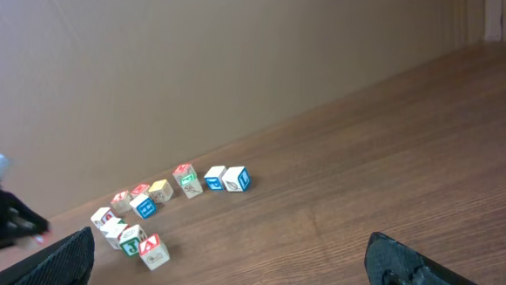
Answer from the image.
the cube at (154, 252) grasp width	33 millimetres.
distance camera to the cube at (154, 252)	373 millimetres.
